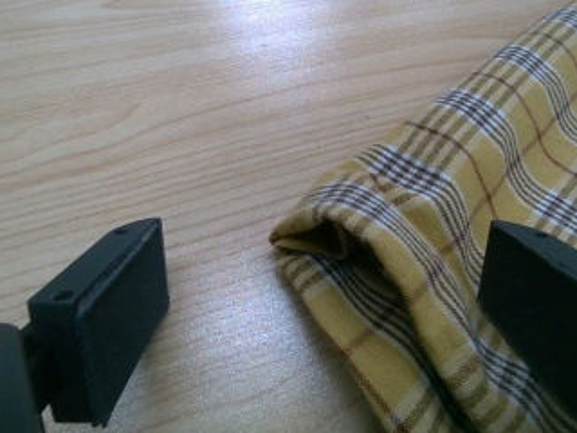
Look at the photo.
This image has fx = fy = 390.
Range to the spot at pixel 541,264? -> approx. 7.2 centimetres
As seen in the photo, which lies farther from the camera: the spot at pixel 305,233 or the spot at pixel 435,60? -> the spot at pixel 435,60
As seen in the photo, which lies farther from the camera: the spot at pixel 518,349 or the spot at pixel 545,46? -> the spot at pixel 545,46
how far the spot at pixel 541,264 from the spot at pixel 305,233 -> approx. 4.7 centimetres
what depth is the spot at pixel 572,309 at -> approx. 6.6 centimetres
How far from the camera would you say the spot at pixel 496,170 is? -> approx. 11.5 centimetres
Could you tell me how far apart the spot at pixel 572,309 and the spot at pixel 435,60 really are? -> approx. 11.0 centimetres
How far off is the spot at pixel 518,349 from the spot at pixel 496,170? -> approx. 5.6 centimetres
